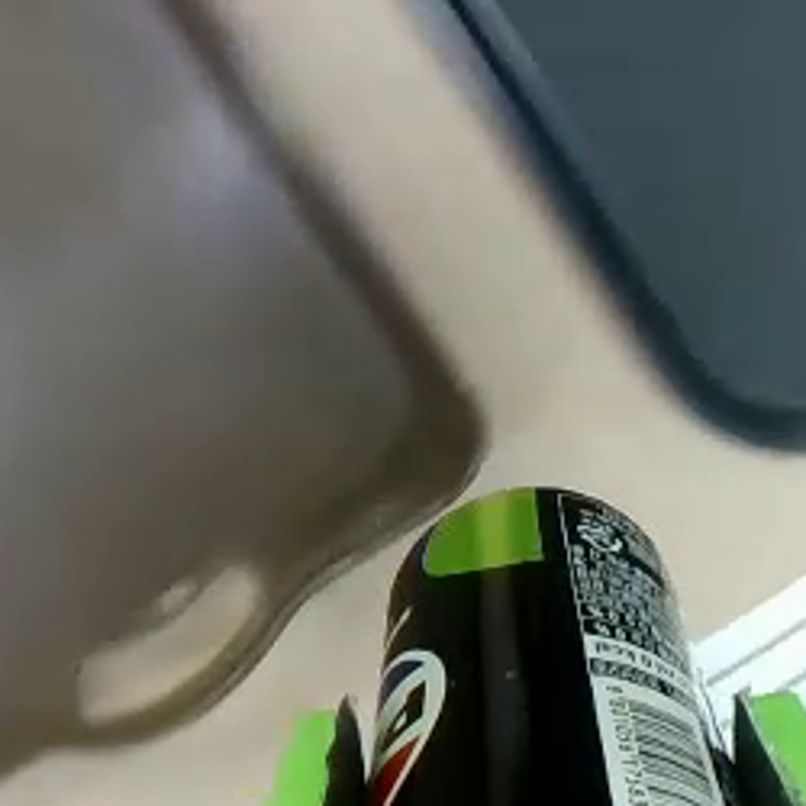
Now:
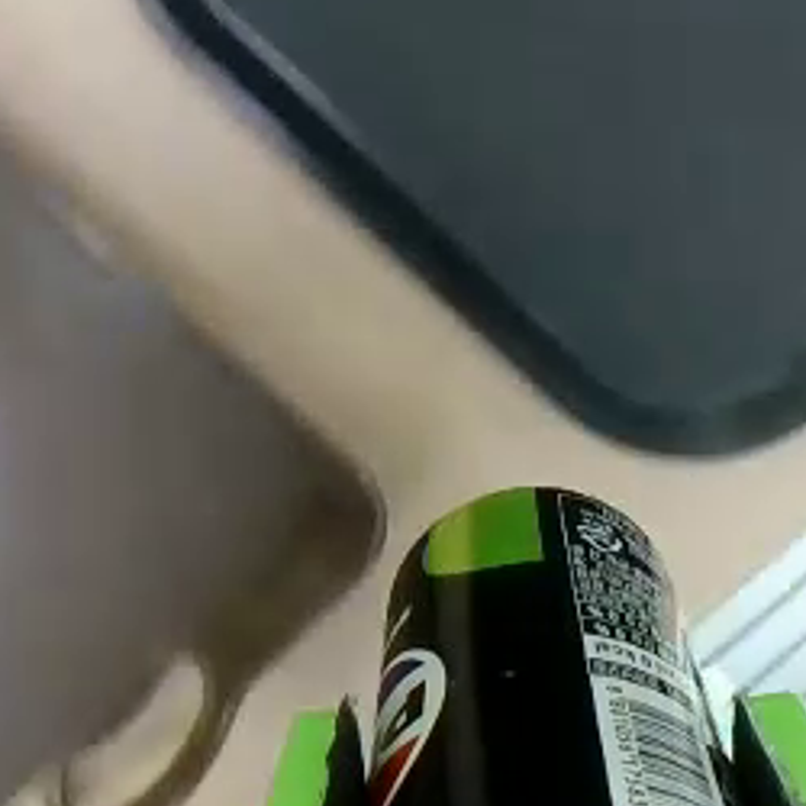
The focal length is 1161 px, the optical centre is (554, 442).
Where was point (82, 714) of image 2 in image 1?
[116, 606]
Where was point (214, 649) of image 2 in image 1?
[276, 557]
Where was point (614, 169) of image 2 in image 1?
[754, 170]
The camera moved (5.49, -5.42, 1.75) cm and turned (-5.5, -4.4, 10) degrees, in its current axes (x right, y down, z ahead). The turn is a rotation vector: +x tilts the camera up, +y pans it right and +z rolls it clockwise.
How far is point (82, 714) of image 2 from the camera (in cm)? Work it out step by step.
Same point in image 1: (116, 606)
Lens distortion: too large to triangulate
Depth by eye ≈ 39.0 cm
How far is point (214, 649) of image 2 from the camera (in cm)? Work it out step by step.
Same point in image 1: (276, 557)
Lens distortion: too large to triangulate
Depth by eye ≈ 37.4 cm
